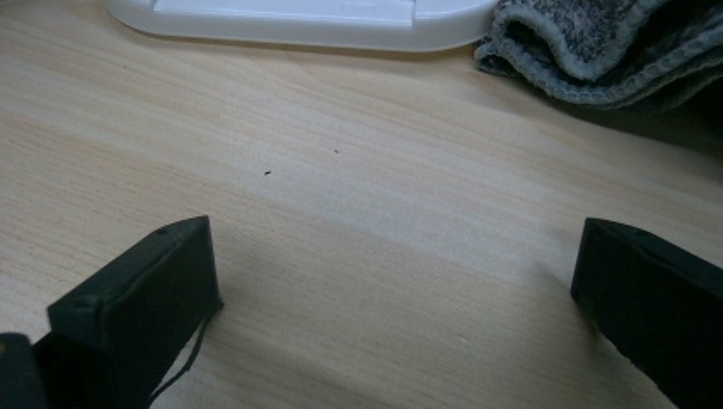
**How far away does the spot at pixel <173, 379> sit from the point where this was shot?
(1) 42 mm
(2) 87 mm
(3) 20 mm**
2

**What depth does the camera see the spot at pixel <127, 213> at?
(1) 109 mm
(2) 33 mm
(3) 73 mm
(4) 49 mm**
1

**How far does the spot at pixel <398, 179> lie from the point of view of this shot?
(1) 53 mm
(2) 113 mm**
2

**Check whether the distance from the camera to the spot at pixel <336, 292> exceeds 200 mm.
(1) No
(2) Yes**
1

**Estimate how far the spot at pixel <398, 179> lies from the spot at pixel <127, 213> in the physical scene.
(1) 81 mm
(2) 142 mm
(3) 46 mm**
1

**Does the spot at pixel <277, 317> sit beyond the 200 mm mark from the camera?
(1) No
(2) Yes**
1

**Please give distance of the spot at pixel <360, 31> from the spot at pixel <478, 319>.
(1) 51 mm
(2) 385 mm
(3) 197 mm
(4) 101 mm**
4

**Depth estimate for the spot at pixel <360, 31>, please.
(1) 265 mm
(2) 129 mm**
2

